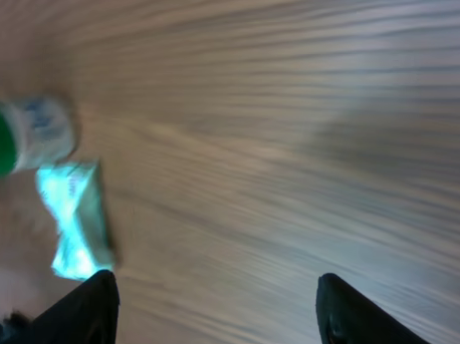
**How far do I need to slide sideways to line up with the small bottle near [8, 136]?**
Lining my fingers up with the small bottle near [8, 136] takes a sideways move of 180 mm left.

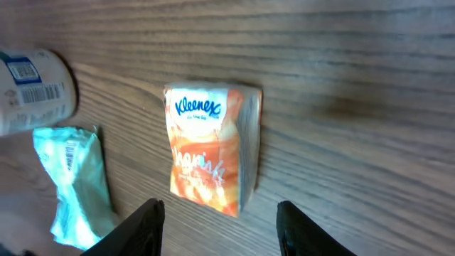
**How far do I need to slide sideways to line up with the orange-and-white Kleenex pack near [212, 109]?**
Lining my fingers up with the orange-and-white Kleenex pack near [212, 109] takes a sideways move of 7 mm left.

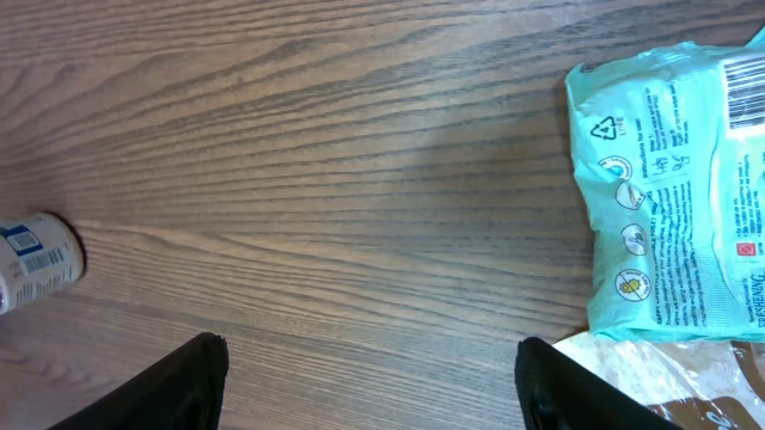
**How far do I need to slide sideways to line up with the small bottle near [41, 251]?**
Lining my fingers up with the small bottle near [41, 251] takes a sideways move of 259 mm left.

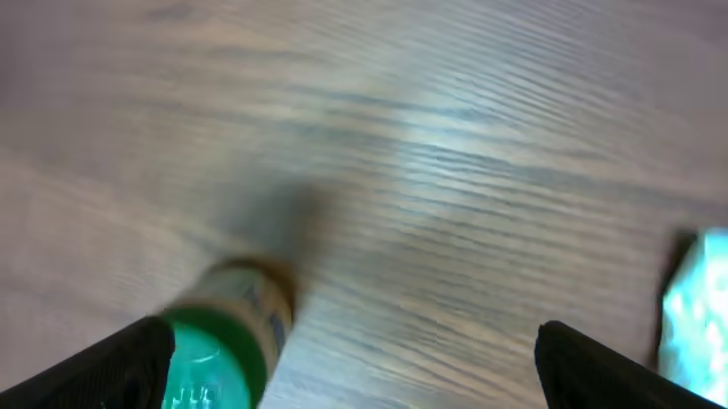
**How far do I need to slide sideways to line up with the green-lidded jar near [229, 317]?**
Lining my fingers up with the green-lidded jar near [229, 317] takes a sideways move of 58 mm left.

